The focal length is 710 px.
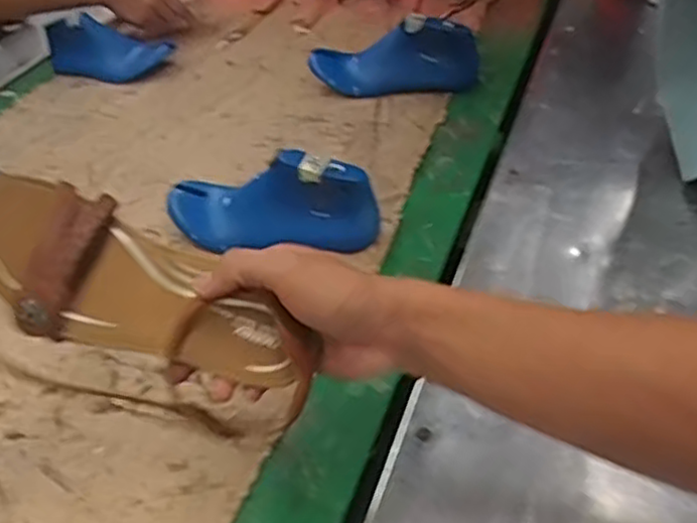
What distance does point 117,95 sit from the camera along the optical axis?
1.062m

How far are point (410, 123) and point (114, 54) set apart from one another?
1.700ft

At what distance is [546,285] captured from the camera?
2.144 ft

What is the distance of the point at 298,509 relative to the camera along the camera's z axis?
1.634 ft

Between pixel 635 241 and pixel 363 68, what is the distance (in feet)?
1.457

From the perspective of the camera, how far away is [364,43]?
3.626 feet

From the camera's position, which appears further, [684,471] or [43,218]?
[43,218]

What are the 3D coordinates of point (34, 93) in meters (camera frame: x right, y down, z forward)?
(-0.488, -0.262, 1.100)

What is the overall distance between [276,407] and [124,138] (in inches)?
22.94

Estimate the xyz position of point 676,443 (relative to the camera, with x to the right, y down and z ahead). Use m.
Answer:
(0.168, 0.093, 0.364)

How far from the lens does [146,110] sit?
101.3 cm

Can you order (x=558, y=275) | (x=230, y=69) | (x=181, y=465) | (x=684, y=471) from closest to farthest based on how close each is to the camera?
(x=684, y=471) < (x=181, y=465) < (x=558, y=275) < (x=230, y=69)

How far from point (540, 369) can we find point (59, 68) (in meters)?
0.993

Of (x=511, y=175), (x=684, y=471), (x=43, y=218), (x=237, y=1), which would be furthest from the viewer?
(x=237, y=1)

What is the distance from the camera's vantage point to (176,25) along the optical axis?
46.58 inches

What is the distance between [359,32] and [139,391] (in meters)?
0.737

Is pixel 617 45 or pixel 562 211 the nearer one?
pixel 562 211

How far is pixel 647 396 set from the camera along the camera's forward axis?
0.362 meters

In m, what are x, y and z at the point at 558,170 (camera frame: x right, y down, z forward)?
(0.231, -0.100, 0.769)

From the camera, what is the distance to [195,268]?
458 millimetres

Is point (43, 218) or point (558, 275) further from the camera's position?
point (558, 275)

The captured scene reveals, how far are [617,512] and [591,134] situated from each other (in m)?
0.496

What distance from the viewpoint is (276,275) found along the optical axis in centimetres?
40.9
